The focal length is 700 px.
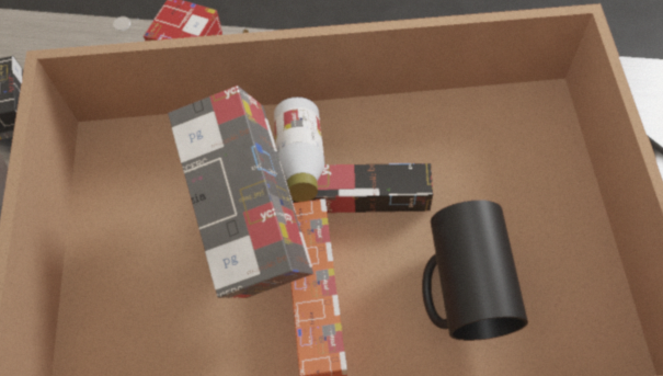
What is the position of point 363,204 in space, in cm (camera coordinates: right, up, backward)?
(3.4, -1.7, -74.0)

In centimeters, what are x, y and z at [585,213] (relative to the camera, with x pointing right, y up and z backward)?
(27.6, -2.7, -74.6)

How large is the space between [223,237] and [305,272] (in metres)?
0.080

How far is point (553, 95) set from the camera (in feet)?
2.684

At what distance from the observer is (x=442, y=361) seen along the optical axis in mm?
681

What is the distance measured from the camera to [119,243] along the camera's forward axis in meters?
0.754

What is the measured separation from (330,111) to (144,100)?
21.0cm

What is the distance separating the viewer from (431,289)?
0.706 meters

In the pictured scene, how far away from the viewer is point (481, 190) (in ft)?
2.508

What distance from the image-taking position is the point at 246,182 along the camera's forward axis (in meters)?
0.623

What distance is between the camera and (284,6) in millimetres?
1830

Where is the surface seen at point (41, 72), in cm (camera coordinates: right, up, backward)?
(-29.5, 11.8, -73.2)

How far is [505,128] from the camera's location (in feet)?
2.624

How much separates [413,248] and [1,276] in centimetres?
38.5

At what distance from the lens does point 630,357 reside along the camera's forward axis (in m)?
0.673
